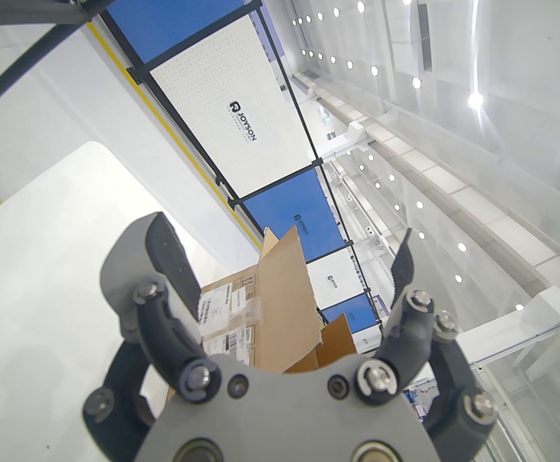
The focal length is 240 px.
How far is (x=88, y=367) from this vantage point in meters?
0.285

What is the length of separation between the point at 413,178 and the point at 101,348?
1127.9 centimetres

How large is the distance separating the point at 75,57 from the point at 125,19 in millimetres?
670

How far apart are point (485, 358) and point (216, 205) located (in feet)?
25.972

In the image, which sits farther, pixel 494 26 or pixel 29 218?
pixel 494 26

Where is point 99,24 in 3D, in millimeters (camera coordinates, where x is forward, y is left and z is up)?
(1661, 1394, 1576)

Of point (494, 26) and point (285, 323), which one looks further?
point (494, 26)

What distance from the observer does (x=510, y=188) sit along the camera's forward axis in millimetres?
6686

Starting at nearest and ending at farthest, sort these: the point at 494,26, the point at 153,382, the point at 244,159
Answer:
1. the point at 153,382
2. the point at 244,159
3. the point at 494,26

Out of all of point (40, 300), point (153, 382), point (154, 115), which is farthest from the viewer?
point (154, 115)

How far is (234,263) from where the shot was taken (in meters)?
2.330

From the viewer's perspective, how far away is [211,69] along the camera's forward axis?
1.943 meters

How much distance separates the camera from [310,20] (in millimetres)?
11799

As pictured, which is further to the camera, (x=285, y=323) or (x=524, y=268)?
(x=524, y=268)

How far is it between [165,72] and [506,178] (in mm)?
9292

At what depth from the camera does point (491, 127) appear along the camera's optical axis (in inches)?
255.23

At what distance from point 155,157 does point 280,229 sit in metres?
1.758

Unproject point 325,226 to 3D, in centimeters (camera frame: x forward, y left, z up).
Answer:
(322.4, -62.0, 5.8)

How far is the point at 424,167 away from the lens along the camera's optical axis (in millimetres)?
8933

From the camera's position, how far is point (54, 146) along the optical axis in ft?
3.379

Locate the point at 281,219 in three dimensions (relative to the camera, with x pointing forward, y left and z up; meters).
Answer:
(3.064, -0.031, 0.145)

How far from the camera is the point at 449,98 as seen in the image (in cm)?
737.1

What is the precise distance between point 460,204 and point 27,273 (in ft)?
32.194
